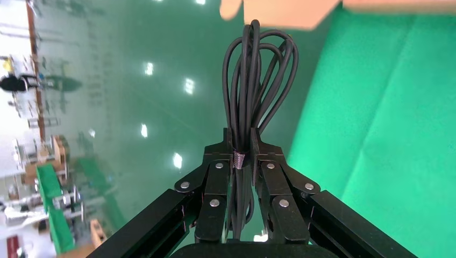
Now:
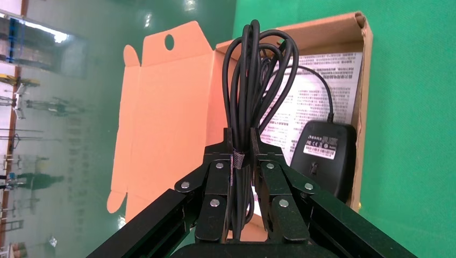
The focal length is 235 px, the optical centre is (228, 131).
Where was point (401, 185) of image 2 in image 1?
out of view
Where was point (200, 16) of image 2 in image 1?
out of view
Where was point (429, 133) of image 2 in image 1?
out of view
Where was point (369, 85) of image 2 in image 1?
out of view
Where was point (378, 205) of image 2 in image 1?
out of view
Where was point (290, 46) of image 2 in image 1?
moved
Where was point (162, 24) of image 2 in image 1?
out of view
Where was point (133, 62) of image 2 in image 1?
out of view
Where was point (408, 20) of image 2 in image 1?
out of view
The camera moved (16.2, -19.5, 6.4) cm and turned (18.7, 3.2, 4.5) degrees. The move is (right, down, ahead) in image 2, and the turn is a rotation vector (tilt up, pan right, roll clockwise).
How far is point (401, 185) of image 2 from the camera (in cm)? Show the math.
Same point in image 1: out of view, so can't triangulate
Depth: about 20.8 cm
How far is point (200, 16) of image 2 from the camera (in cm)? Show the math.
Same point in image 1: out of view, so can't triangulate
Depth: about 39.2 cm
